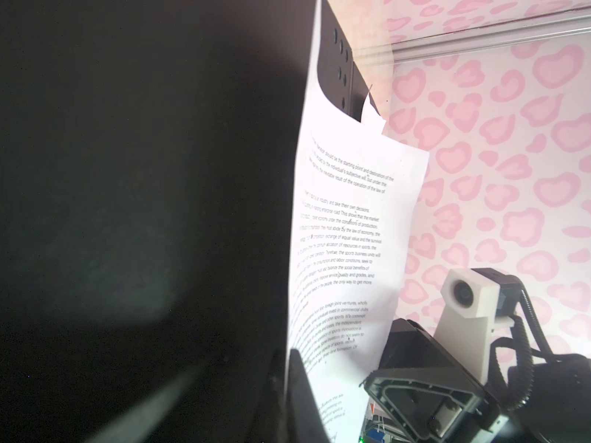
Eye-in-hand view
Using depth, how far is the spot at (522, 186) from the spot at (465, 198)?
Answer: About 10.7cm.
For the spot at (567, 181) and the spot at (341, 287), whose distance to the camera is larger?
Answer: The spot at (567, 181).
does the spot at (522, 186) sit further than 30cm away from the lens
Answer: Yes.
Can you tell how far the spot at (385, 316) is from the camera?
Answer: About 20.7cm.
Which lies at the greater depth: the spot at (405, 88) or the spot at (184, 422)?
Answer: The spot at (405, 88).
